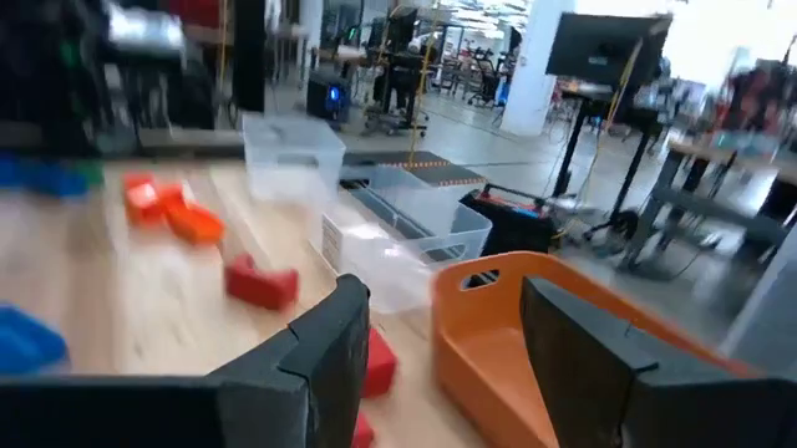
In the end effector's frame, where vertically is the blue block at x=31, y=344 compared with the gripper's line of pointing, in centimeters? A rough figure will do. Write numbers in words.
Ten centimetres down.
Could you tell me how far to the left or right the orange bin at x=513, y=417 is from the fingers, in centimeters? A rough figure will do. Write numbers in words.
Five centimetres to the right.
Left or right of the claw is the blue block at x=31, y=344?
Left.
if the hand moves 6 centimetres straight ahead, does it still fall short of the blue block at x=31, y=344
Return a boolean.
True
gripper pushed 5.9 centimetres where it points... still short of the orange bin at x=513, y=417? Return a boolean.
True
